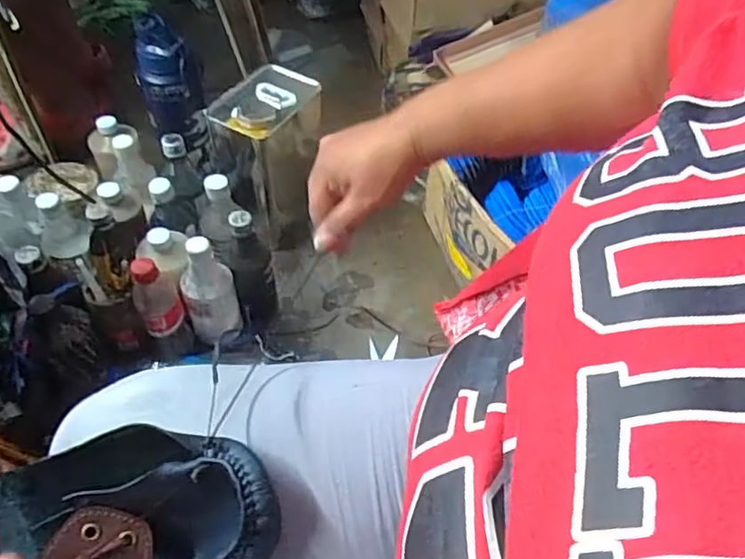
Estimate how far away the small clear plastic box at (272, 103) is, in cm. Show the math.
Endpoints: (205, 111), (321, 111)
Actual size ≈ 16.8 cm
Size in pixels = 321 - 205 = 116 px
Focal length ≈ 600 px
Depth = focal length * actual size / size in pixels = 600 * 16.8 / 116 = 86.9 cm
